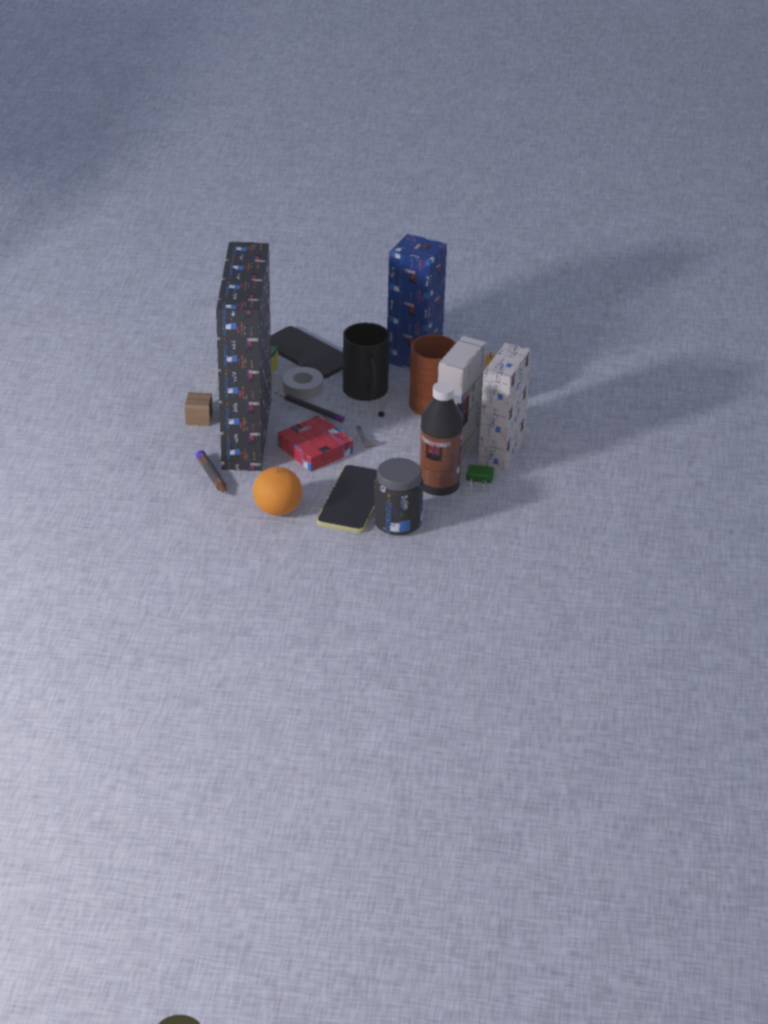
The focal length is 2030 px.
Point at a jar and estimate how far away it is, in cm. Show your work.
Location: (398, 496)
Endpoints: (397, 535), (400, 458)
Apparent size = sqrt((400 - 397)**2 + (535 - 458)**2) = 77 px
Real size ~ 11.0 cm
Distance from the camera = focal length * real size / apparent size = 2030 * 11.0 / 77 = 290.0 cm
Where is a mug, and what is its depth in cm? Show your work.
Location: (365, 361)
Endpoints: (364, 400), (366, 322)
Apparent size = sqrt((366 - 364)**2 + (400 - 322)**2) = 78 px
Real size ~ 12.3 cm
Distance from the camera = focal length * real size / apparent size = 2030 * 12.3 / 78 = 320.1 cm
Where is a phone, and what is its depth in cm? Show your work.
Location: (350, 500)
Endpoints: (329, 494), (373, 502)
Apparent size = sqrt((373 - 329)**2 + (502 - 494)**2) = 45 px
Real size ~ 6.7 cm
Distance from the camera = focal length * real size / apparent size = 2030 * 6.7 / 45 = 302.2 cm
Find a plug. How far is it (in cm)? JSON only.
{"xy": [479, 474], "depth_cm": 301.6}
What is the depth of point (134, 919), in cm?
233.4
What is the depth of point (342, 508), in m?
2.95
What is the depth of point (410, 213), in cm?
367.8
